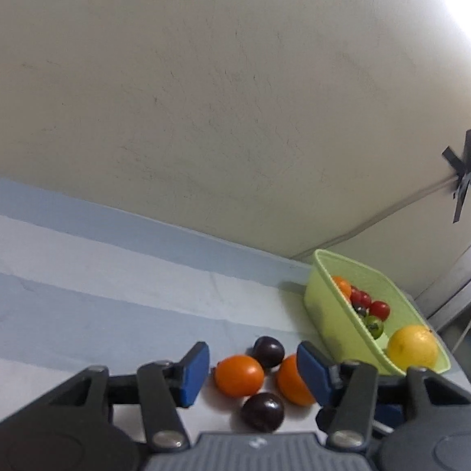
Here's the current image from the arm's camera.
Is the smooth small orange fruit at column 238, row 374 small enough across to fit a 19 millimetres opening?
no
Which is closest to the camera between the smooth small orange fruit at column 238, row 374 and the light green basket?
Between the smooth small orange fruit at column 238, row 374 and the light green basket, the one closer to the camera is the smooth small orange fruit.
